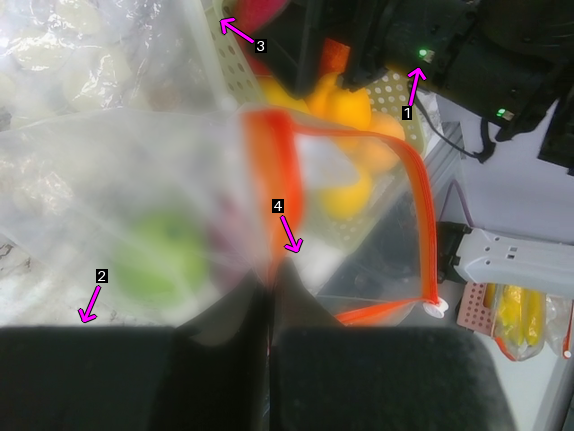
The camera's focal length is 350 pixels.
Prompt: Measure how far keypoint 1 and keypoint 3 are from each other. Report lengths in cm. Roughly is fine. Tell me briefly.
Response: Around 14 cm.

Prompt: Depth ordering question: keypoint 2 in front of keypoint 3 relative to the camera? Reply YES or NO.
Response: NO

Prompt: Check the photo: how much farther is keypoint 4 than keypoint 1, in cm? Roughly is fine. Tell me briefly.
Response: Just about 24 cm.

